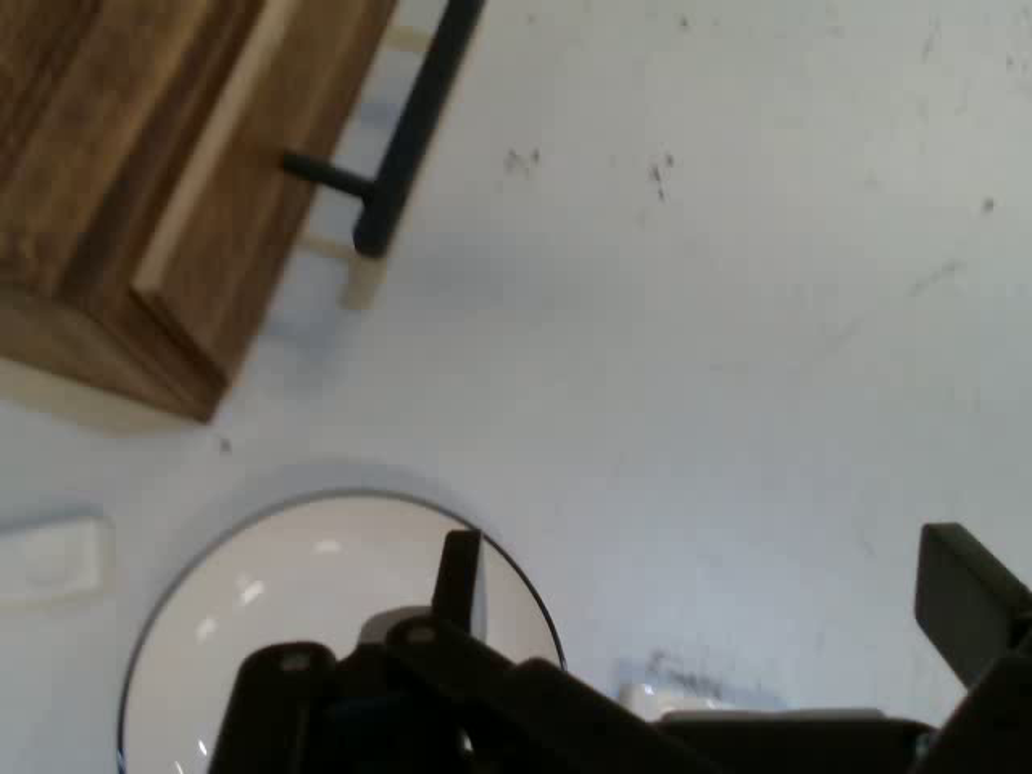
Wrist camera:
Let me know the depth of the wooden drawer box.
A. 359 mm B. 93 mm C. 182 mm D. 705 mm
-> A. 359 mm
